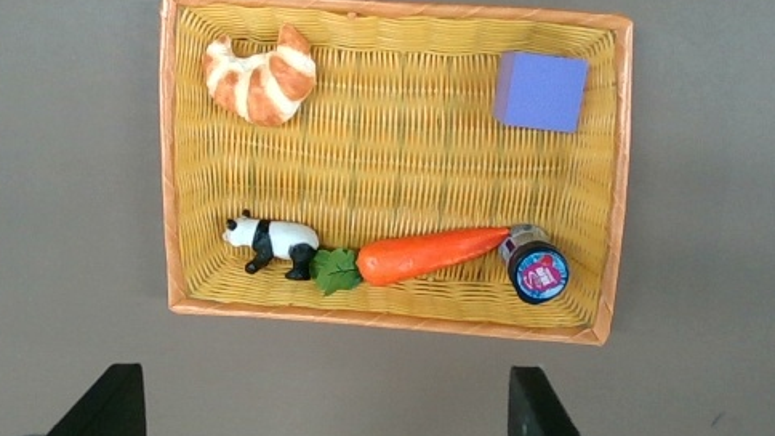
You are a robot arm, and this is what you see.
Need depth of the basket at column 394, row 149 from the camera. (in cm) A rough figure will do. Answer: 59
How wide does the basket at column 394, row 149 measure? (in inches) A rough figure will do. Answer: 11
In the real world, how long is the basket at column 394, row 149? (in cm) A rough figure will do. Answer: 40
